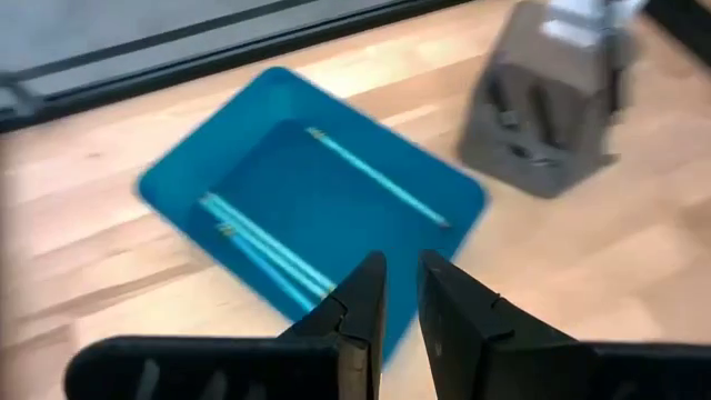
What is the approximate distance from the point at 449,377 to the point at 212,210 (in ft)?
1.089

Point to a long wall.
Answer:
(187, 131)

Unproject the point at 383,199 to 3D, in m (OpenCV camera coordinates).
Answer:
(0.026, -0.004, 0.378)

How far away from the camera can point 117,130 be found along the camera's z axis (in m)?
0.406

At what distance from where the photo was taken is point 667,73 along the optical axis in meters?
0.474

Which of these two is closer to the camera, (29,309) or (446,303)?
(446,303)

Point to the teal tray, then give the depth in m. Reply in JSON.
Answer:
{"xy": [200, 156], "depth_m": 0.348}

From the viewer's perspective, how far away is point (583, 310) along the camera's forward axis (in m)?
0.335

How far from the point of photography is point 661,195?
39.2 cm

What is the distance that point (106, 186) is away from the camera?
375 mm

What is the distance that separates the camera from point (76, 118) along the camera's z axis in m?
0.410

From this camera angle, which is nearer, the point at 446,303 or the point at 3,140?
the point at 446,303

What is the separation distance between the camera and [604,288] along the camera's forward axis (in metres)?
0.345

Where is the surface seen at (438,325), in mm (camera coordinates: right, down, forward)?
(17, 27, 79)

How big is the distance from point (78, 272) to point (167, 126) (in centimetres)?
17.7

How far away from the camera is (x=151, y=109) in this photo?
42.0cm

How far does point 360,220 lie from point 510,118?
0.730ft

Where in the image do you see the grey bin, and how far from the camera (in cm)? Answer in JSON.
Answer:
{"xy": [533, 100], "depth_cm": 44.1}

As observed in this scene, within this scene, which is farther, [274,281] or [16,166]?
[16,166]

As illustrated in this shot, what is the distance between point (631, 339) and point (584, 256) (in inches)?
3.22
